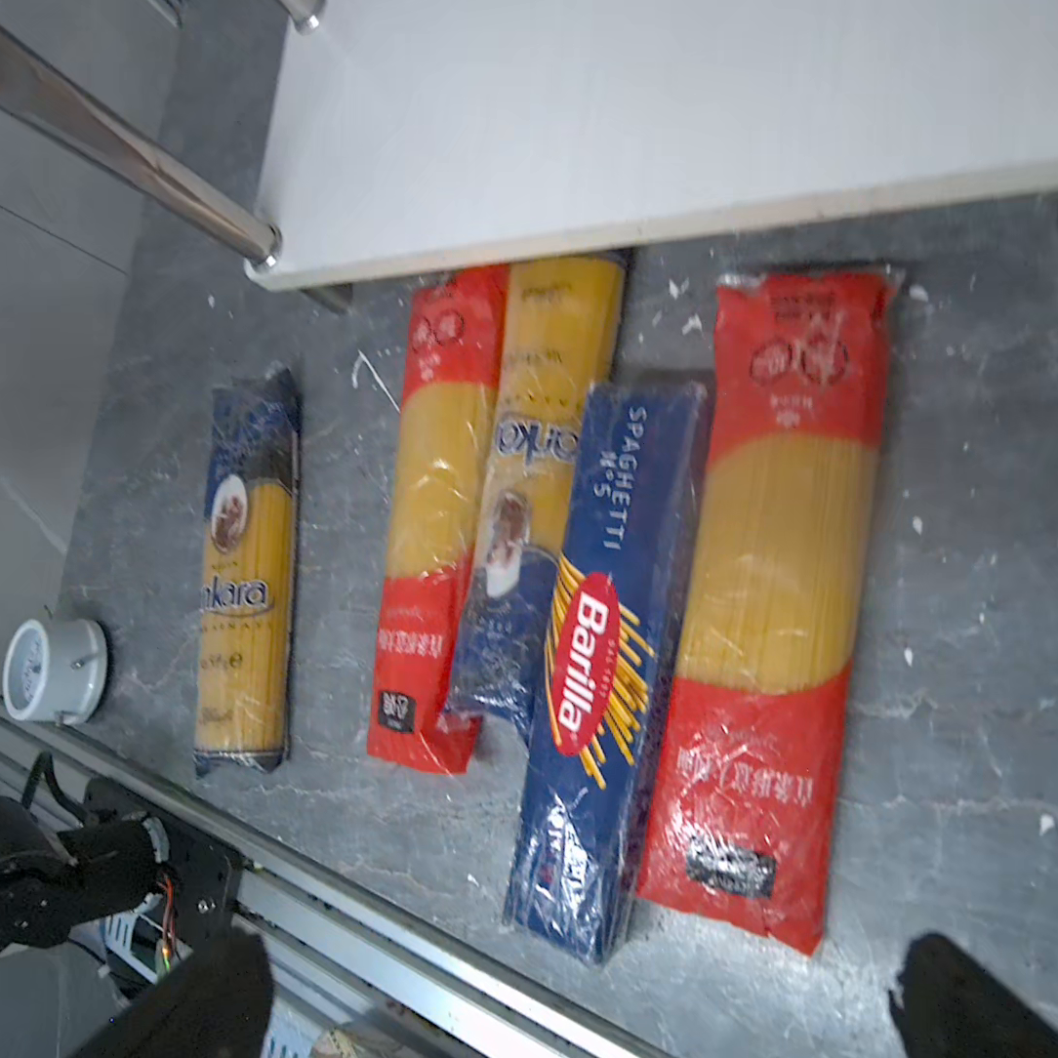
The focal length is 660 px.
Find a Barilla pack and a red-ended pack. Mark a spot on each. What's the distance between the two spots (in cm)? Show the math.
Barilla pack: pixel (614, 631), depth: about 31.7 cm
Red-ended pack: pixel (737, 860), depth: about 29.2 cm
Gap in the image plane: about 10.8 cm
Depth gap = 31.7 - 29.2 = 2.5 cm
Distance = sqrt(gap in the image plane^2 + depth gap^2) = sqrt(10.8^2 + 2.5^2) = 11.1 cm
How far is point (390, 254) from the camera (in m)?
0.39
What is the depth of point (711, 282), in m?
0.36
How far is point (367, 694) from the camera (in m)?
0.44
